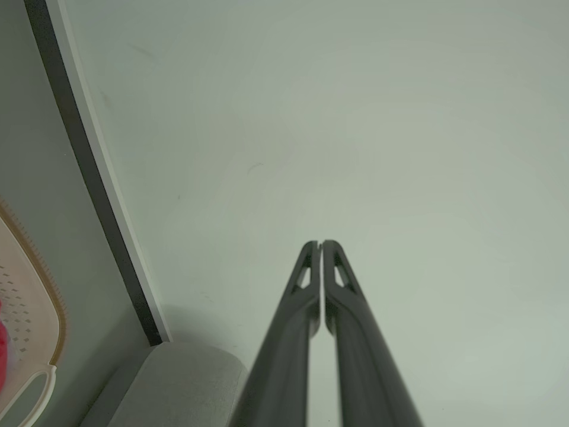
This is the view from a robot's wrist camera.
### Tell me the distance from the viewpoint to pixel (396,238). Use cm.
64.9 cm.

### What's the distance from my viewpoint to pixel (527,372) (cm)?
78.7 cm.

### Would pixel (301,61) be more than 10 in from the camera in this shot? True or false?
True.

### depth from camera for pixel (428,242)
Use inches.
25.3 in.

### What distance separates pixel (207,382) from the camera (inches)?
24.9 in.

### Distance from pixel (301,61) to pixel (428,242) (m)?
0.473 m.

